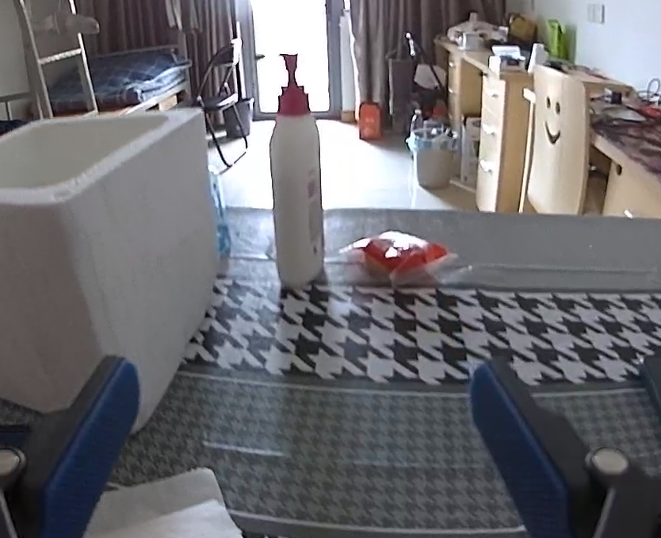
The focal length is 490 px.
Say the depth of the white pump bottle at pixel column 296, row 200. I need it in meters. That's 0.387 m.
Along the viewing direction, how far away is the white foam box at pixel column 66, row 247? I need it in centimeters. It's roughly 20.4 cm from the lens.
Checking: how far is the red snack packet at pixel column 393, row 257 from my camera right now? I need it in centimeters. Roughly 42.3 cm.
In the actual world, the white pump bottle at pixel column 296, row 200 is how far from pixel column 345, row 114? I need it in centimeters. 366.2 cm or so.
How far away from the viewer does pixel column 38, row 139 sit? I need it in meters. About 0.344 m.
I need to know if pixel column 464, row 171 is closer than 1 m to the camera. No.
